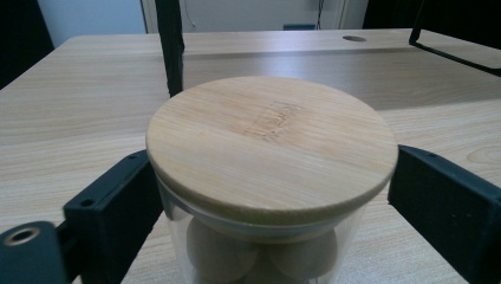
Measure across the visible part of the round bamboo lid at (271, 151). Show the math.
True size: about 6.0 cm
Endpoints: (148, 151), (397, 151)
Size in the image = 397 - 148 = 249 px
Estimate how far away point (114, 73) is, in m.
0.367
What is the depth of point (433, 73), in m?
0.402
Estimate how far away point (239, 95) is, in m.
0.097
